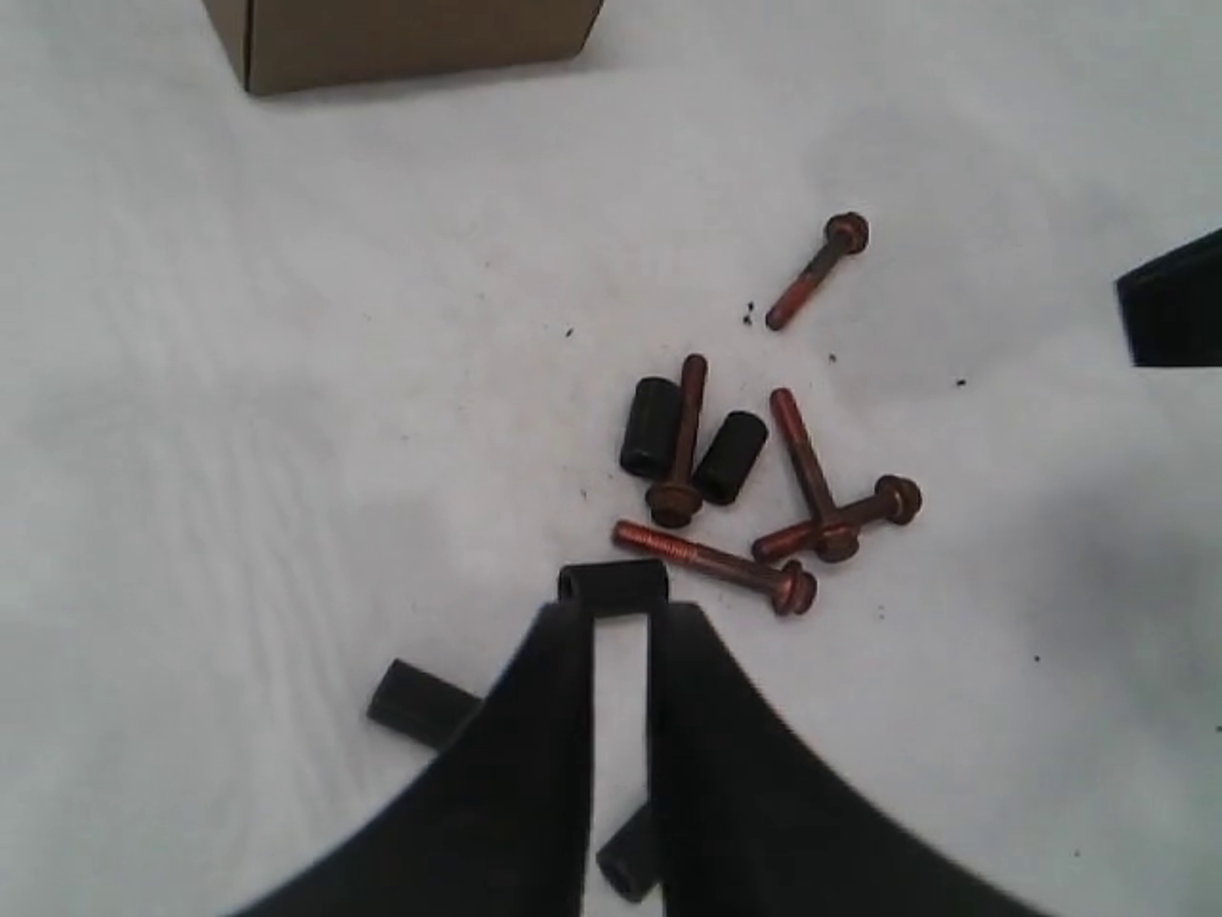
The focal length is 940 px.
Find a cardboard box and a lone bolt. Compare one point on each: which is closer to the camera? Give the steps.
Cardboard box: pixel (401, 37), depth ≈ 36.1 cm
Lone bolt: pixel (816, 272), depth ≈ 40.2 cm
Depths: 36.1 < 40.2
Closer: cardboard box
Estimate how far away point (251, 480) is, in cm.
29.1
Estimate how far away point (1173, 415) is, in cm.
45.4
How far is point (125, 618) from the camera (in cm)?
26.3
